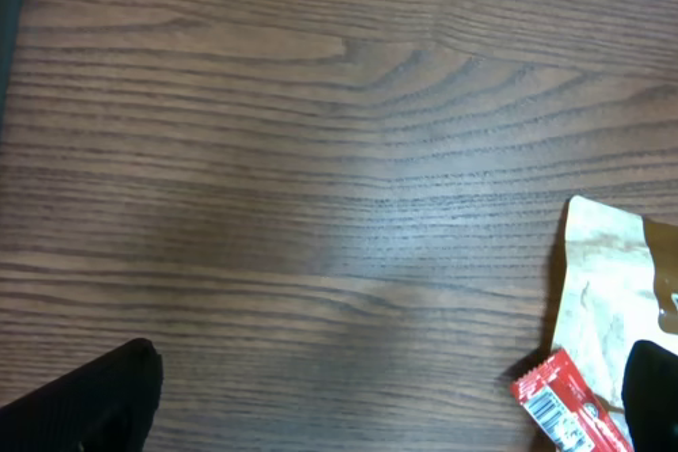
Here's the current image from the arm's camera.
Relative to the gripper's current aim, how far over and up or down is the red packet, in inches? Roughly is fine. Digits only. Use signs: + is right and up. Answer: (+3, -4)
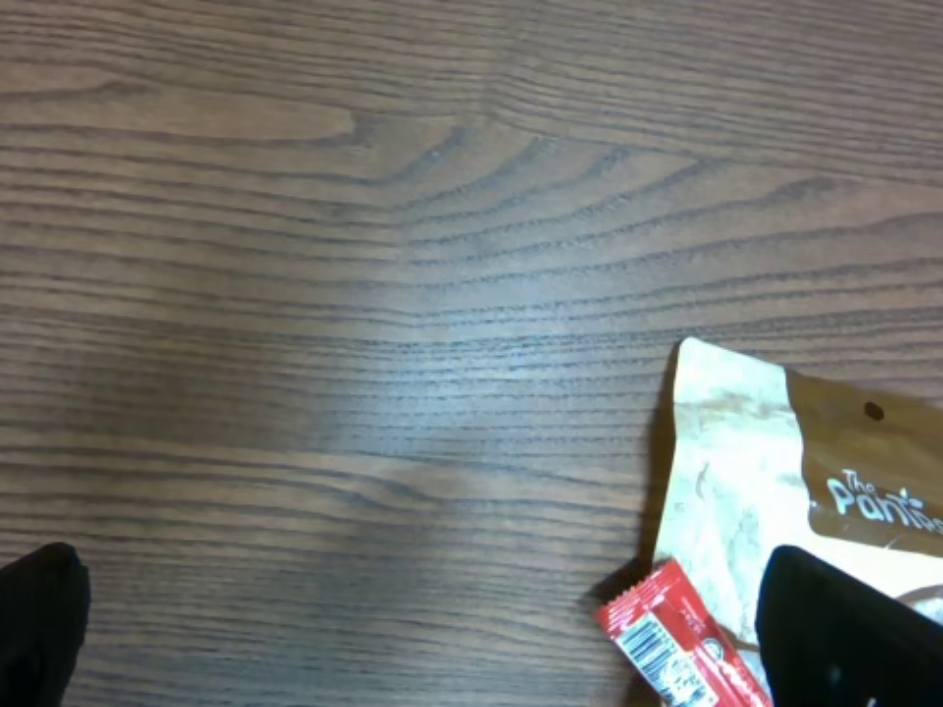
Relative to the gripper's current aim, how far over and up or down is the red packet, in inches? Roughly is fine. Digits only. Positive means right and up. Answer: (+3, -4)
